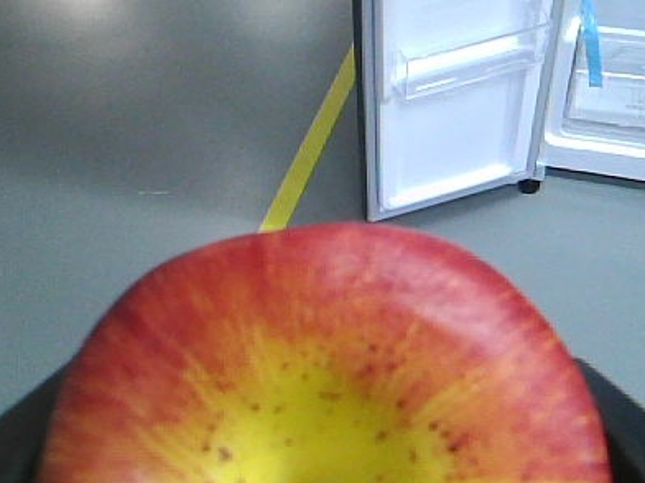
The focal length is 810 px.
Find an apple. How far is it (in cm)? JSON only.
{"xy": [323, 426], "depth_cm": 8.7}
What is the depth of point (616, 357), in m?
1.462
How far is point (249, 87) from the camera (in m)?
2.118
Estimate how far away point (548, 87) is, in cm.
156.6
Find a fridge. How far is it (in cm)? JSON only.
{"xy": [568, 2], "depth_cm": 148.1}
